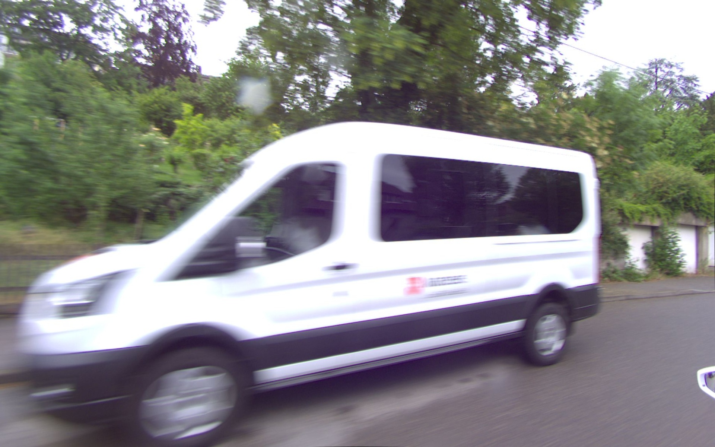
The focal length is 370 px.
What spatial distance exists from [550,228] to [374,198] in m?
2.38

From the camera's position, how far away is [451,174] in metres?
3.53

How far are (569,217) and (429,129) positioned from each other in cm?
218

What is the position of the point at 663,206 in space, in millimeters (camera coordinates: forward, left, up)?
(15669, -12976, 809)

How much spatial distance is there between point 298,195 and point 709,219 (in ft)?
79.1

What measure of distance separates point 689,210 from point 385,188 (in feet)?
64.4

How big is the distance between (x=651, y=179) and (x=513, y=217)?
16119 mm

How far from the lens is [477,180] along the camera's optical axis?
11.8 ft

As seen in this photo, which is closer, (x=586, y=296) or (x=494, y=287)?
(x=494, y=287)

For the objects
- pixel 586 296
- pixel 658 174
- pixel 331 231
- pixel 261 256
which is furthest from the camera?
pixel 658 174

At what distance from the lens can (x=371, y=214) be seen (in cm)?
305

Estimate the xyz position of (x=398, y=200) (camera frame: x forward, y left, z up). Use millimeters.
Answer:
(3214, -337, 219)

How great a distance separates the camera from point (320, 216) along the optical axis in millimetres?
2948

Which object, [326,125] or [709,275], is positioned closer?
[326,125]

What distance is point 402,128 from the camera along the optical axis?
10.9 feet

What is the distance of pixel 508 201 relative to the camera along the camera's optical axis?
3.90 metres

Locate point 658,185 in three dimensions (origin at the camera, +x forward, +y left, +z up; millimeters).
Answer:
(15582, -12667, 1658)

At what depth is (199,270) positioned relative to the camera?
96.0 inches

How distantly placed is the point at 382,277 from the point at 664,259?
54.5ft

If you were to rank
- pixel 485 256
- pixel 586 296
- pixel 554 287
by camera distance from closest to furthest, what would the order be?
pixel 485 256
pixel 554 287
pixel 586 296

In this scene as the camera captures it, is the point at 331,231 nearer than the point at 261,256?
No

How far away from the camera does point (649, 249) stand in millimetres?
15023

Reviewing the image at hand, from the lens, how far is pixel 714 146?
22.0 meters
